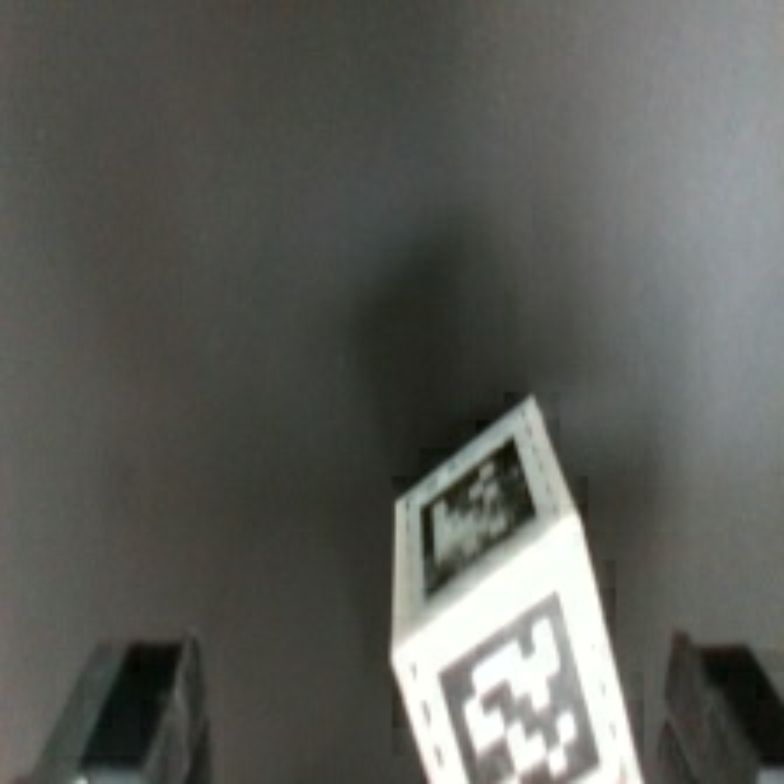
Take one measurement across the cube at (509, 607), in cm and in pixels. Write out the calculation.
Physical size ≈ 3.0 cm
Endpoints: (392, 635), (593, 588)
Apparent size = √((593 − 392)² + (635 − 588)²) = 206 px
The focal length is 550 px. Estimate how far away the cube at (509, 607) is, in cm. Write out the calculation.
Distance from the camera = focal length × physical size ÷ apparent size = 550 × 3.0 ÷ 206 = 8.0 cm
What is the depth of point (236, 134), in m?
0.101
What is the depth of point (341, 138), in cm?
10.1
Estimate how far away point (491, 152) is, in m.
0.101
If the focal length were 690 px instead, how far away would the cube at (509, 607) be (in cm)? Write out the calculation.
Distance from the camera = focal length × physical size ÷ apparent size = 690 × 3.0 ÷ 206 = 10.0 cm
